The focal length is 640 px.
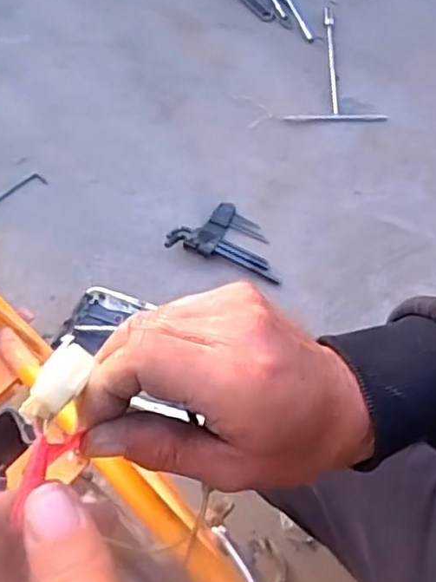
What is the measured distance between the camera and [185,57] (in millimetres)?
1153

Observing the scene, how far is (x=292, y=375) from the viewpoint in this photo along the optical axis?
0.257 metres

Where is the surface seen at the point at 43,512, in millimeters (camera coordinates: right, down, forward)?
(-57, 73, 228)

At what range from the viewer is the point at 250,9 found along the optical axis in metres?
1.206

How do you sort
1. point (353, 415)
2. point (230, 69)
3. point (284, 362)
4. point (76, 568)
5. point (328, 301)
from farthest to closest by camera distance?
point (230, 69), point (328, 301), point (353, 415), point (284, 362), point (76, 568)

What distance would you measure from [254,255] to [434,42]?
1.746ft

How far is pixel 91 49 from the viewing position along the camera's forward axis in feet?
3.886

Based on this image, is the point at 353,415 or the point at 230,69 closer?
the point at 353,415

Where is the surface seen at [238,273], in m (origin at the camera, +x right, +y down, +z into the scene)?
(0.033, -0.027, 0.960)

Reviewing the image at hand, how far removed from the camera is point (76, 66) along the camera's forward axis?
116.5 cm

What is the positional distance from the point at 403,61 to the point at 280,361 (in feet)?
3.218

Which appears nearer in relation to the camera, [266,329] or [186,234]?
[266,329]

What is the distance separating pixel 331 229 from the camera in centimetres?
96.6

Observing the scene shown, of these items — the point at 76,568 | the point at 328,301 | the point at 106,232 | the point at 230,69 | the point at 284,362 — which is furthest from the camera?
the point at 230,69

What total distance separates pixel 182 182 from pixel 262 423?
834mm

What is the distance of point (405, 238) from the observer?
94.6 centimetres

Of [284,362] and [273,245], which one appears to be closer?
[284,362]

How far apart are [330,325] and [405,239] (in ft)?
0.638

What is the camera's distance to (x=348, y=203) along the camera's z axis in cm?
98.8

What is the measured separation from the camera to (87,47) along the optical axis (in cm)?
118.8

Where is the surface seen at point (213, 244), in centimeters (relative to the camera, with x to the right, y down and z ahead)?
(-0.4, -7.1, 96.3)

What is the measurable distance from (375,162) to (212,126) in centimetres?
28.9

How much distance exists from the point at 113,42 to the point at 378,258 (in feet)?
2.148
